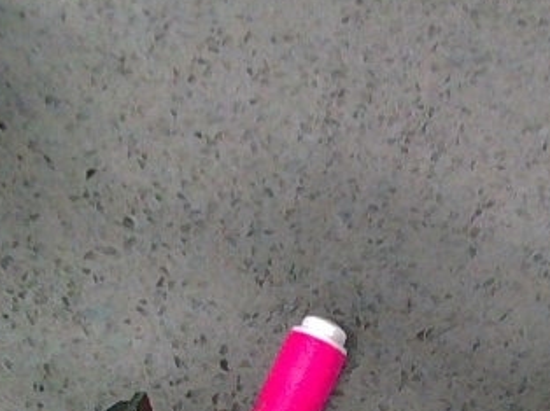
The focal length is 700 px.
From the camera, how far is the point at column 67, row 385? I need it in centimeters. approx. 17.1 centimeters
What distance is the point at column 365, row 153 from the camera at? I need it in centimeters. approx. 19.6 centimeters
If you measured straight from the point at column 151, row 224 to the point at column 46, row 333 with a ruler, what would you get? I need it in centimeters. approx. 3.6 centimeters
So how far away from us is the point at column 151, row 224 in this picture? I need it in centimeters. approx. 18.5 centimeters
